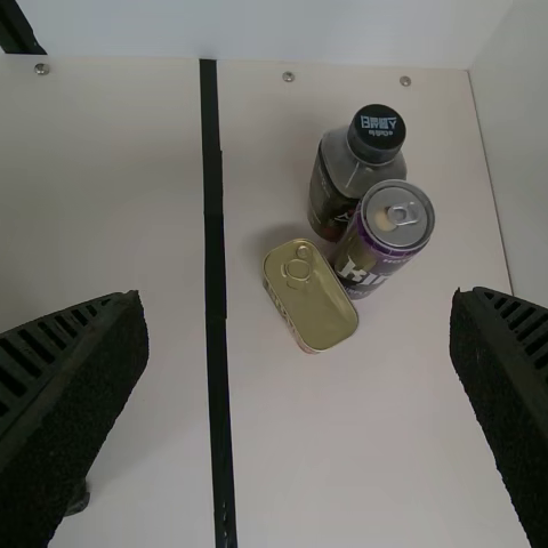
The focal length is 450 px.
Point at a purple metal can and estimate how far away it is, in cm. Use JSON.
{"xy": [370, 252], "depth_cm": 32.6}
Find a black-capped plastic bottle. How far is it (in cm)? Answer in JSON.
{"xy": [335, 190], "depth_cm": 35.7}
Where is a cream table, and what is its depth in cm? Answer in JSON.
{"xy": [365, 457], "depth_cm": 41.3}
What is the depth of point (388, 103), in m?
0.524
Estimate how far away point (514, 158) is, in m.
0.479
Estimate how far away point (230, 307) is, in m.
0.429
